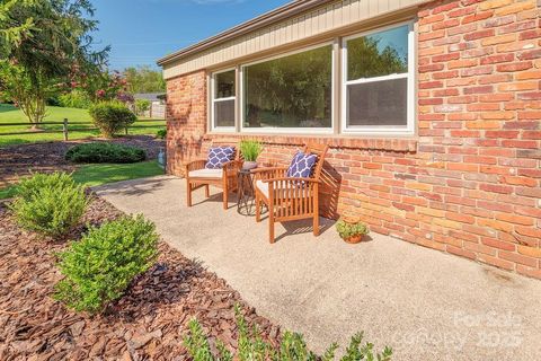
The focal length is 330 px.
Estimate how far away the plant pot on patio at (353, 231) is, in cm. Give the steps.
Edges: (336, 230), (368, 230)
True size ~ 36.7 cm
Size in pixels = 368 - 336 = 32 px
Depth = focal length * true size / size in pixels = 330 * 36.7 / 32 = 378.5 cm
